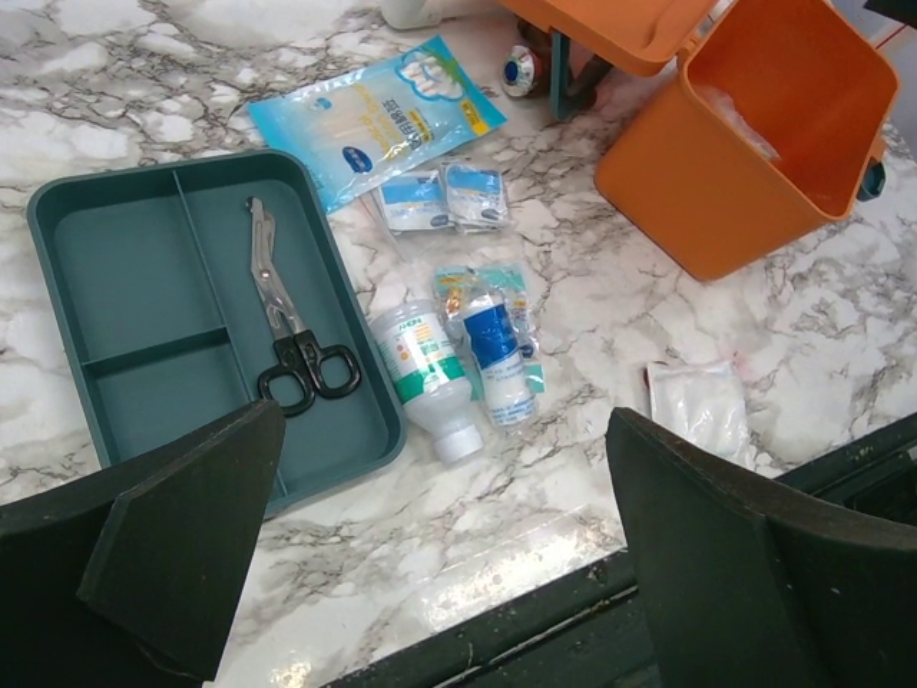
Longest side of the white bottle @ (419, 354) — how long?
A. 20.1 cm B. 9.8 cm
B.

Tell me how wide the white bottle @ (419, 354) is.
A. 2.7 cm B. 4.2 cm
B.

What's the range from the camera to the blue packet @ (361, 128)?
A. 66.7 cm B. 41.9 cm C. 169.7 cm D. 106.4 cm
B.

